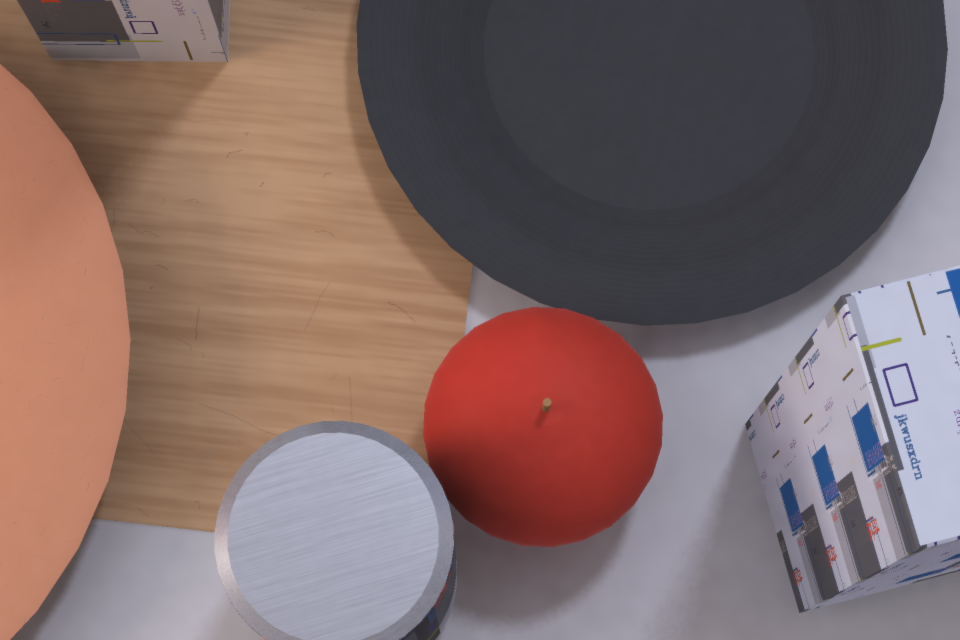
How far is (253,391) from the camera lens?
0.733 meters

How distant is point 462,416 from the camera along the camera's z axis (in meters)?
0.668

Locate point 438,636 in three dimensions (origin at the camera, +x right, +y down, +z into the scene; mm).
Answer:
(-14, 103, 716)

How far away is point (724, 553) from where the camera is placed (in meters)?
0.722

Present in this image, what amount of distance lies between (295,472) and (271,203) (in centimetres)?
16.5

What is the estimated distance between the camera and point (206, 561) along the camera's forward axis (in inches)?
28.40

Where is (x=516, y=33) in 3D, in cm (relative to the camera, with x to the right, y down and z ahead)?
(1.3, -9.9, 75.5)

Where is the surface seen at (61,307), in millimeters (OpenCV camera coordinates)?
(-138, -4, 722)

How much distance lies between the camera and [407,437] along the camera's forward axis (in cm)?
72.9

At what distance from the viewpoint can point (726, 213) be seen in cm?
73.8

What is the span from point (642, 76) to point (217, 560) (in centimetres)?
24.7

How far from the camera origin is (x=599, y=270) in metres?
0.728

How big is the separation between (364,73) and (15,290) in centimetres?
13.7

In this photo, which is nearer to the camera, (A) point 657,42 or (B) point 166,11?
(B) point 166,11

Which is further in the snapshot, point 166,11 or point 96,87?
point 96,87

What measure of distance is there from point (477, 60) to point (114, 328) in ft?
0.506

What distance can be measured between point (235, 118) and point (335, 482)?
0.193 m

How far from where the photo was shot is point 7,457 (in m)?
0.718

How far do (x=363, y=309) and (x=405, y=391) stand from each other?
0.103 feet

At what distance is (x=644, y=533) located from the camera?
0.724m
